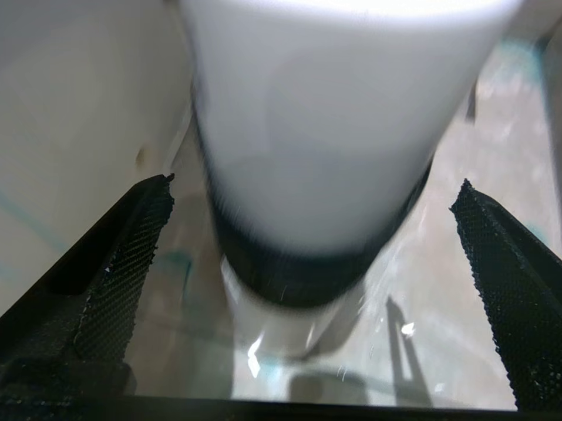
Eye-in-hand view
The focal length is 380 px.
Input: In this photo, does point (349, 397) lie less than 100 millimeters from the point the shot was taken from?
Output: nope
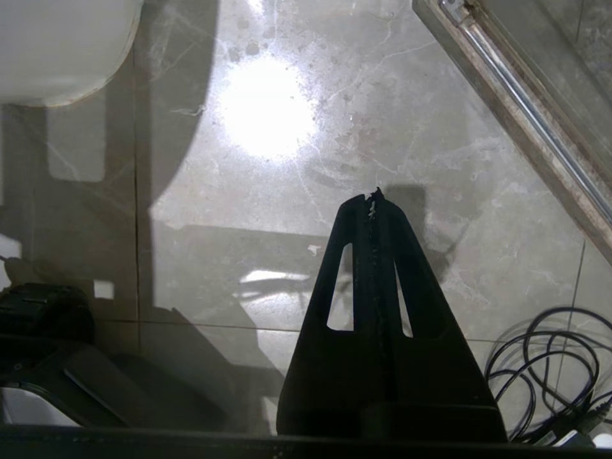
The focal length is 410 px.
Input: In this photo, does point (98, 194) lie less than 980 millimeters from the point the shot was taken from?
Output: yep
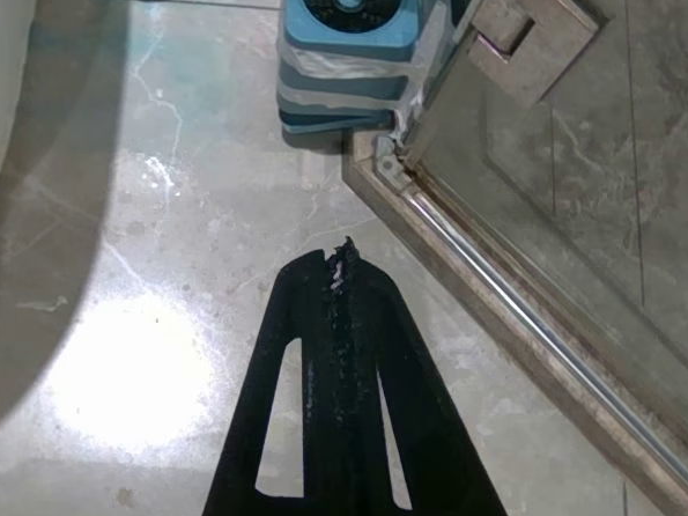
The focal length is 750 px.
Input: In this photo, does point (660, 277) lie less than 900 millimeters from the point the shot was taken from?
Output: yep
